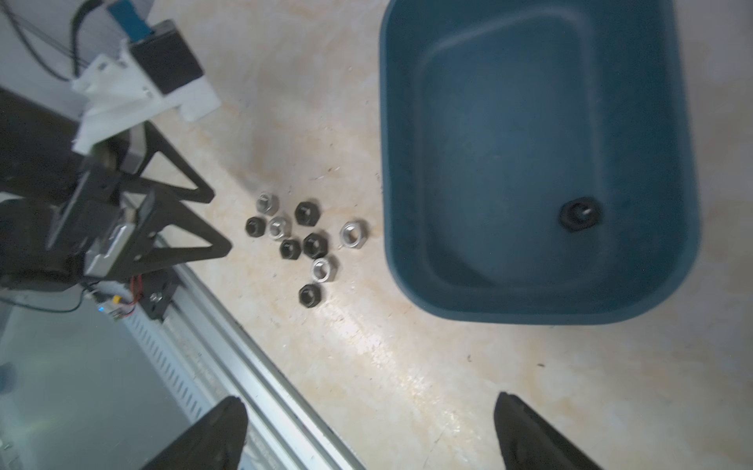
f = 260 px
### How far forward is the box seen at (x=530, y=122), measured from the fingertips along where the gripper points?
around 17.3 centimeters

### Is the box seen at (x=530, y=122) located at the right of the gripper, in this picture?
yes

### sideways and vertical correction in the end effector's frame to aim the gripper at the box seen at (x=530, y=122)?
right by 12.6 centimeters, up by 8.0 centimeters

